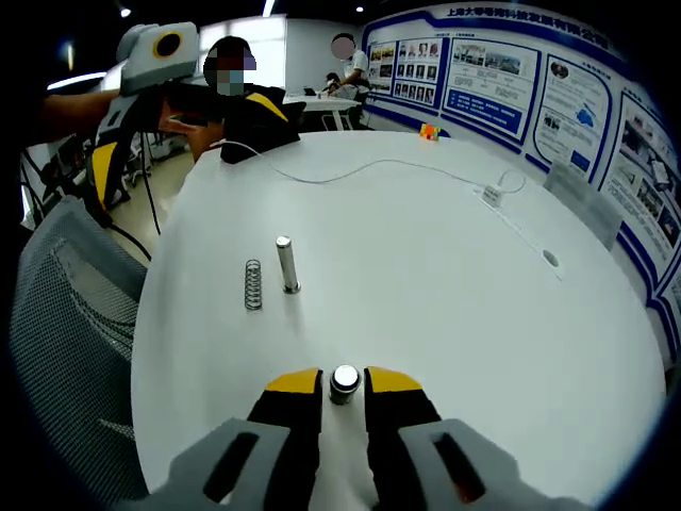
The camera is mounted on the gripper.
The camera sees pixel 345,145 at a depth of 0.542 m.
In this image, pixel 443,119 is behind the sprung pin at 344,381 by roughly 2.063 m.
Of the two, pixel 482,95 and pixel 430,110, the farther is pixel 430,110.
Along the optical axis, pixel 439,111 is offset behind pixel 463,401 by 2.012 m.
The distance between the lens and pixel 184,355 is 0.145 m.
